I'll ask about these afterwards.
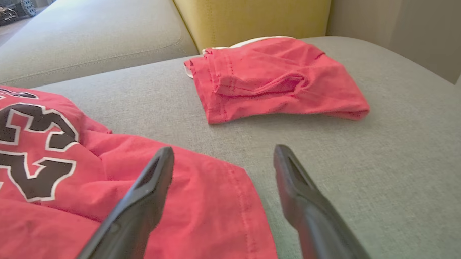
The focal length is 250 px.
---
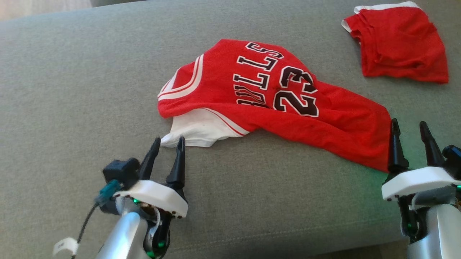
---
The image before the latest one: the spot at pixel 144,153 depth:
18.1 cm.
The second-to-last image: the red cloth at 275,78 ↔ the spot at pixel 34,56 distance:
60.3 cm.
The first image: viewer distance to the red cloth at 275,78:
24.8 cm.
